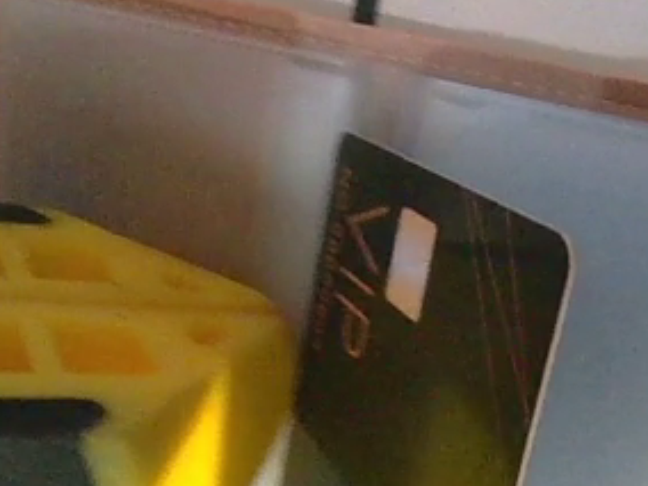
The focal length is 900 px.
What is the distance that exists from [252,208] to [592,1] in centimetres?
5.6

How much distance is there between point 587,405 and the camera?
0.107 m

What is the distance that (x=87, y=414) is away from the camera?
0.312 ft

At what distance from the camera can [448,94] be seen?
0.118m

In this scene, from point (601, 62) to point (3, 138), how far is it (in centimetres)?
10.4

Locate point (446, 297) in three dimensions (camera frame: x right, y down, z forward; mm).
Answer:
(12, 6, 89)

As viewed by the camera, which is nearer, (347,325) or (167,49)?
(347,325)

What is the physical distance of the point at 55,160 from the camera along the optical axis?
0.512 ft

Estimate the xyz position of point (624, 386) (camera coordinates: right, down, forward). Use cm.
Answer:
(3.6, 1.7, 10.4)

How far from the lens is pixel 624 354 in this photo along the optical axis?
0.103 metres

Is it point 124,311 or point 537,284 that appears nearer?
point 537,284

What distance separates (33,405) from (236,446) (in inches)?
1.11

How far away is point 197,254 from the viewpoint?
14.1 centimetres

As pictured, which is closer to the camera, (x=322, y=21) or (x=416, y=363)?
(x=416, y=363)

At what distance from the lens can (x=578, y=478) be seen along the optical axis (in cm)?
10.8

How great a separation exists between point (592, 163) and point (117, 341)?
0.061 meters

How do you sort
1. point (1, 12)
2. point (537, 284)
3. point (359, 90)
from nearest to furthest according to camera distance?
point (537, 284) → point (359, 90) → point (1, 12)

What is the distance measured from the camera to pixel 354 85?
0.412 ft

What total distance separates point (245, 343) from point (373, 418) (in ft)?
0.070

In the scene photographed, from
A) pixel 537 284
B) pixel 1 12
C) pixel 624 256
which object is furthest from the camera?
pixel 1 12

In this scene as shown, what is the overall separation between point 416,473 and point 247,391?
30 mm

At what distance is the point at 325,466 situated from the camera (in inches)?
4.48

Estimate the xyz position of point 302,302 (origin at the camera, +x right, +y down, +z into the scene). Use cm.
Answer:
(-0.3, 0.9, 13.0)
